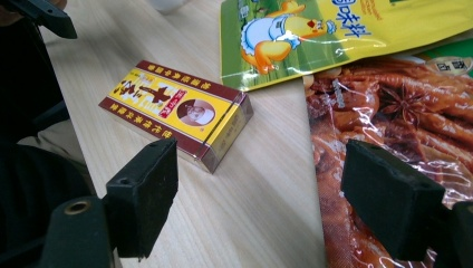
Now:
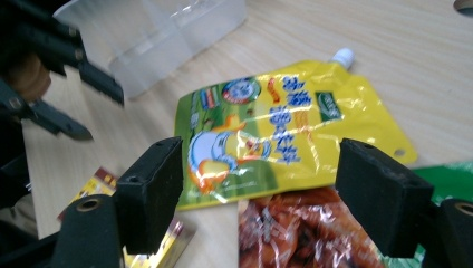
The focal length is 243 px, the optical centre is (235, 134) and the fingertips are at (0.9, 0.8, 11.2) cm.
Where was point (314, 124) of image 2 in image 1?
[381, 4]
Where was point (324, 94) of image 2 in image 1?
out of view
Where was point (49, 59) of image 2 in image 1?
out of view
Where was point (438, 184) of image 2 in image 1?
out of view
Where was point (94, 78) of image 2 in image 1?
out of view
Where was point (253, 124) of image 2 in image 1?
[314, 6]
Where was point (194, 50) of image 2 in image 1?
out of view
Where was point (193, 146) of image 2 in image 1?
[246, 32]
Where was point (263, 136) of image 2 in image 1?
[326, 17]
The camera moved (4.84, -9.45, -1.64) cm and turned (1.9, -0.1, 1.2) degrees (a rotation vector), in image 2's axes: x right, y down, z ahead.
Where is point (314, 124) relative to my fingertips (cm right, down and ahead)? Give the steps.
Match in image 1: (381, 4)
Lens distortion: small
Corrected for the turn = (381, 4) rotated by (-1.9, 0.1, -1.2) degrees = (376, 11)
Disparity in y = 11 - 124 = -113 px
Pixels from centre = 11 - 134 = -123 px
Depth = (focal length × move down - pixels from centre × move ahead) / disparity = (243 × (-9.45) - (-123) × (-1.64)) / (-113) = (-2296.35 - 201.72) / (-113) = -2498.07 / (-113) = 22.1 cm
Right of the camera = (x - centre x) × depth / focal length = (314 - 235) × 22.1 / 243 = 7.2 cm
Down from the camera = (y - centre y) × depth / focal length = (124 - 134) × 22.1 / 243 = -0.9 cm
Offset = (right, down, depth) - fingertips = (7.2, -0.9, 22.1) - (0.9, 0.8, 11.2) = (6.3, -1.7, 10.9) cm
If I closed now, would that point be between the fingertips? no
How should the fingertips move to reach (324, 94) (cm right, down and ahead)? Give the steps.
Match in image 1: out of view, so can't triangulate
Estimated depth ≈ 23.1 cm
Right of the camera = (x - centre x) × depth / focal length = (324 - 235) × 23.1 / 243 = 8.5 cm
Down from the camera = (y - centre y) × depth / focal length = (94 - 134) × 23.1 / 243 = -3.8 cm
Offset = (right, down, depth) - fingertips = (8.5, -3.8, 23.1) - (0.9, 0.8, 11.2) = (7.6, -4.6, 11.9) cm
If I closed now, would that point be between the fingertips? no
